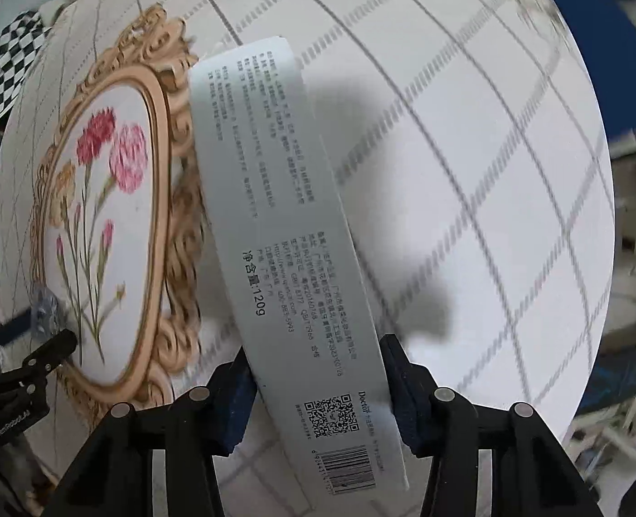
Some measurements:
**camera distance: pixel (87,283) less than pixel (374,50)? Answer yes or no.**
no

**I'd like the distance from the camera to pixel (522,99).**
10.0 cm

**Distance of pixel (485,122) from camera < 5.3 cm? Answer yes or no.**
no

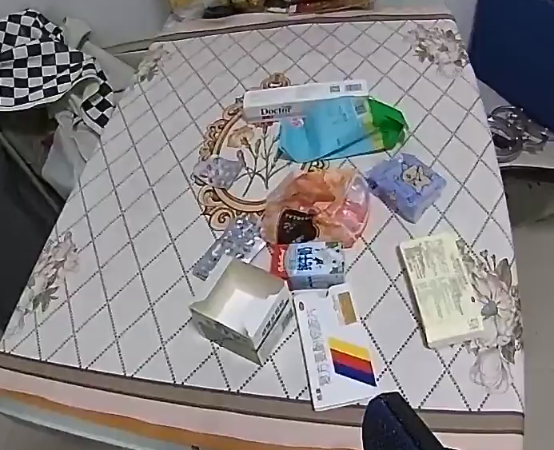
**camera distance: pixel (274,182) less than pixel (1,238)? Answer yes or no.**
yes

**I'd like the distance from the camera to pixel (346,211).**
61.5 cm

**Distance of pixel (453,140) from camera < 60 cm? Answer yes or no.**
no

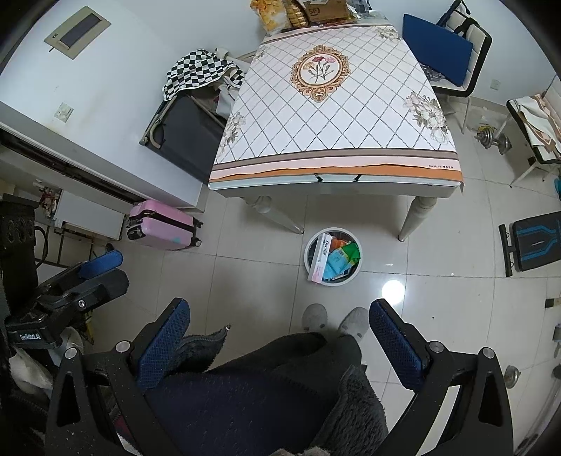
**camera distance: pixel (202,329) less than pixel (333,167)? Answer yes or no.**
no

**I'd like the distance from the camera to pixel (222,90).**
111.1 cm

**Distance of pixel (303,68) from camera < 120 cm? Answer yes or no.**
yes

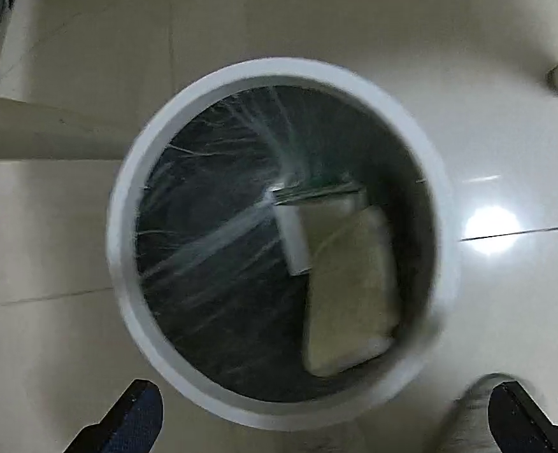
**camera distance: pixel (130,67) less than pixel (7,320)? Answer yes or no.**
yes

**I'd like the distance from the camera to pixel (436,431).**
39.9 cm

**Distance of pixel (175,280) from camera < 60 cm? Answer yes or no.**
yes

